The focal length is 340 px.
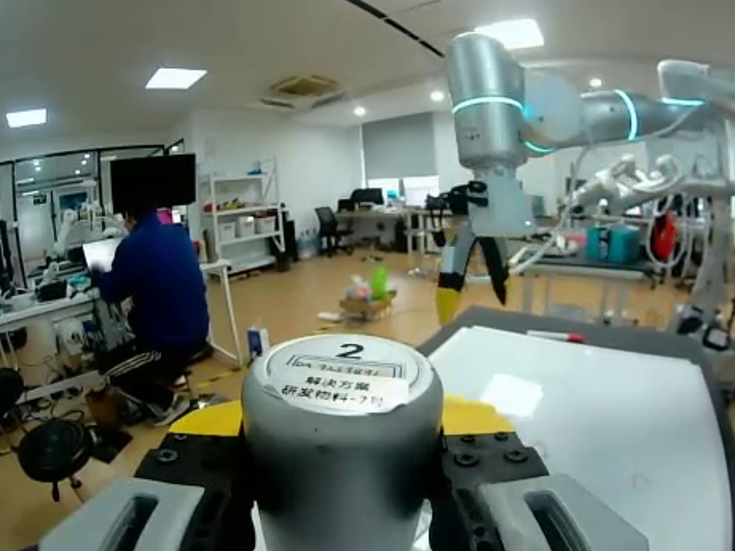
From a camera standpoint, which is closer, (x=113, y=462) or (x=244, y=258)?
(x=113, y=462)

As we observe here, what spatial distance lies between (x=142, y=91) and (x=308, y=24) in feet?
7.484

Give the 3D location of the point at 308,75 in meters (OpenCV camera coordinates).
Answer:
(-0.694, -2.436, 3.551)

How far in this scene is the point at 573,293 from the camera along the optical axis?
3069 mm

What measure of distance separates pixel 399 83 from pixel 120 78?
3508mm

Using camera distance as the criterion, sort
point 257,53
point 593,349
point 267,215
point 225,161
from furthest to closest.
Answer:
1. point 267,215
2. point 225,161
3. point 257,53
4. point 593,349

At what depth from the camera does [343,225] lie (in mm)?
6001

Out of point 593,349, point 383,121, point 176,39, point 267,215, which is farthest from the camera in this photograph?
point 383,121

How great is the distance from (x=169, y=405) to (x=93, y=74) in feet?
10.649

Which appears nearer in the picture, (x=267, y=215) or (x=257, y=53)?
(x=257, y=53)

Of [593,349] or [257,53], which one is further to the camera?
[257,53]

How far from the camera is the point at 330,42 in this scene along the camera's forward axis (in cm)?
267.4

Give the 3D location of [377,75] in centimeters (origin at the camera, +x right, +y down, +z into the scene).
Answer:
(15.2, -253.4, 375.0)

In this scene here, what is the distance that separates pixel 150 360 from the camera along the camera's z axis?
4.058ft

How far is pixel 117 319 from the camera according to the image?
4.700ft

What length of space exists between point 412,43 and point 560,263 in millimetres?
2685

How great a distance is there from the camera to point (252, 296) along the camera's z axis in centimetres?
370.3

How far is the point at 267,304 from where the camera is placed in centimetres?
344.3

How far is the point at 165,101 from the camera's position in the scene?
3439 mm

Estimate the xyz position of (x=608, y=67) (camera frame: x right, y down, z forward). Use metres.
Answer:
(2.815, -2.308, 2.558)

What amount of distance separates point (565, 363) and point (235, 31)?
315.8 cm

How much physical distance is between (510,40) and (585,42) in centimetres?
85.2

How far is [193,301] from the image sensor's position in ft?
4.663
